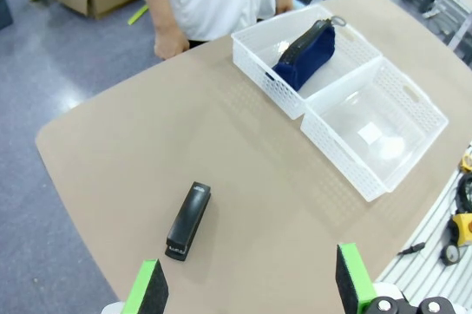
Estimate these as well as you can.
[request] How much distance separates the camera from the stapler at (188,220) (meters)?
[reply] The stapler at (188,220) lies at roughly 0.444 m from the camera.
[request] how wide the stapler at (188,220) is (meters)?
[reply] The estimated width of the stapler at (188,220) is 0.034 m.
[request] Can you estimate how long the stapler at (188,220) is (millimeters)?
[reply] Measured along its longest side, the stapler at (188,220) is about 121 mm.
